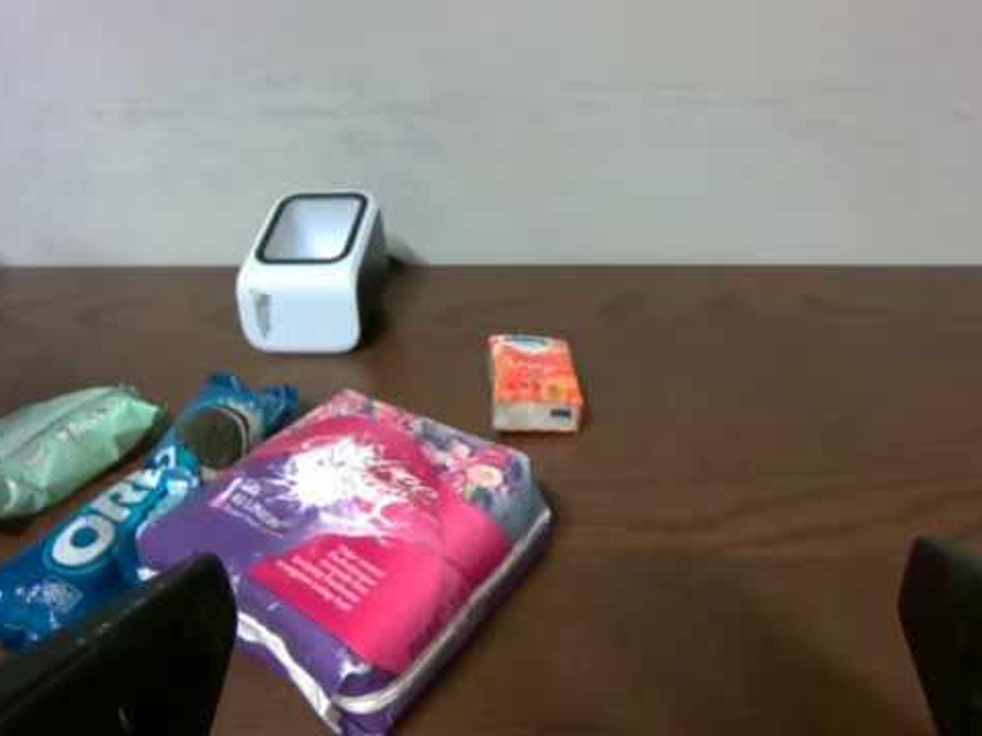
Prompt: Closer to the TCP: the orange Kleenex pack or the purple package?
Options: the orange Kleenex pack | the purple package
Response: the purple package

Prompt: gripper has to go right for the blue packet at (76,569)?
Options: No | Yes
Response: No

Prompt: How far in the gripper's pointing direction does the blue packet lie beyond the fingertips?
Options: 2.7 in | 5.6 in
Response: 5.6 in

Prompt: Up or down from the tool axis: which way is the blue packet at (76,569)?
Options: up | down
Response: down

